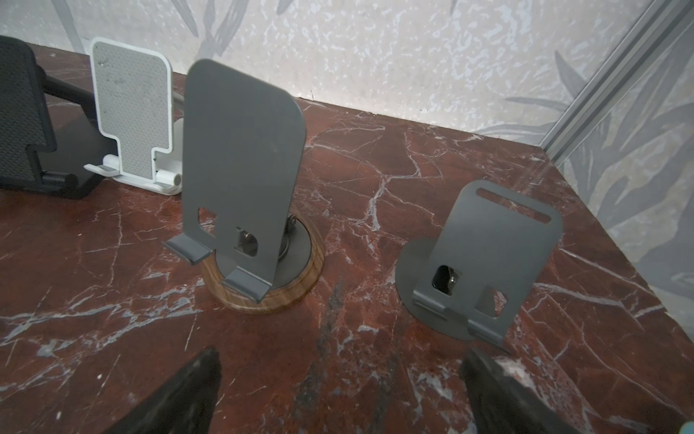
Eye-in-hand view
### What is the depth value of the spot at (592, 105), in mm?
The spot at (592, 105) sits about 351 mm away.

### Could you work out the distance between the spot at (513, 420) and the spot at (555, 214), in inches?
roughly 4.7 in

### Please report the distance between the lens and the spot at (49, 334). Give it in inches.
Looks like 5.6 in.

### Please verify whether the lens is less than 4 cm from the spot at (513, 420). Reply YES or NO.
NO

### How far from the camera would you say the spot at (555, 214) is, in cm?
13.9 cm from the camera.

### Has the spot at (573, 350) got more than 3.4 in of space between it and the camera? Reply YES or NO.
YES

